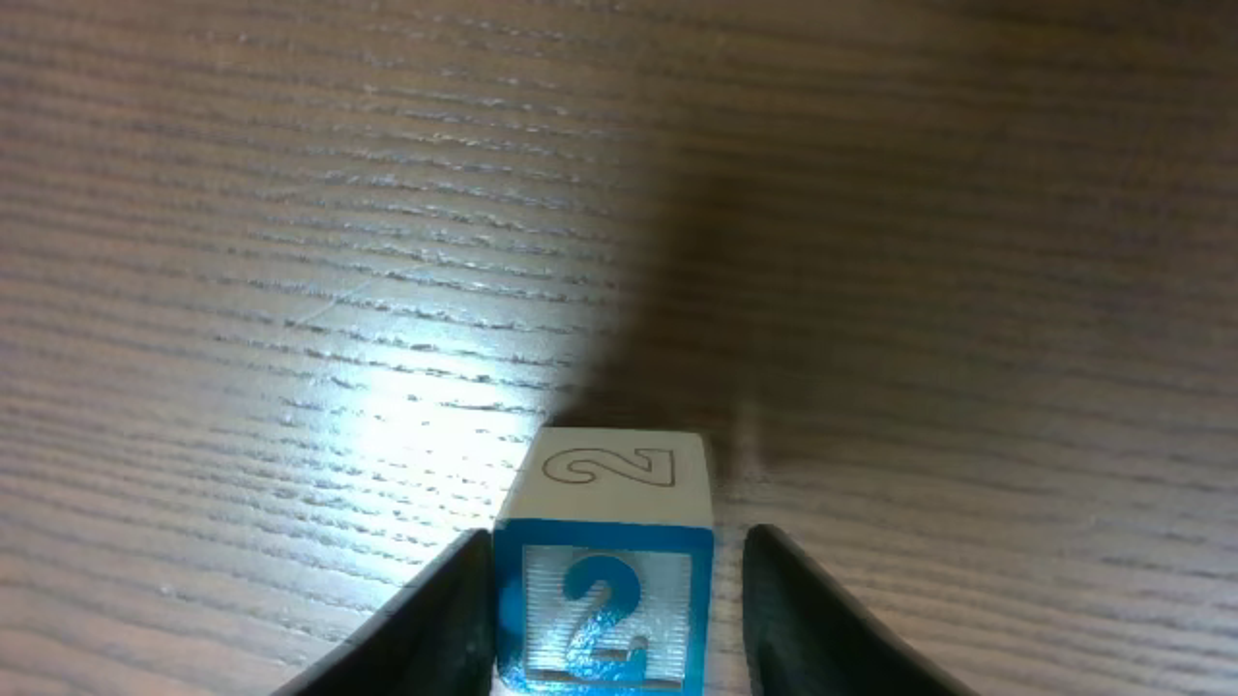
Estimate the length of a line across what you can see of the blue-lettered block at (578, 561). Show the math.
Real size ≈ 2.8 cm
Endpoints: (496, 561), (710, 561)
Apparent size = 710 − 496 = 214 px
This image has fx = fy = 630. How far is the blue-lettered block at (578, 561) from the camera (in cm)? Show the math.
Depth = focal length × real size ÷ apparent size = 630 × 2.8 ÷ 214 = 8.2 cm
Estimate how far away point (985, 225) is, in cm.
9.7
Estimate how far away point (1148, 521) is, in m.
0.108
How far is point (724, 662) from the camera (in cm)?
12.2
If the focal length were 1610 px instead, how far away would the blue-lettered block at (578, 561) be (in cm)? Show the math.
Depth = focal length × real size ÷ apparent size = 1610 × 2.8 ÷ 214 = 21.1 cm
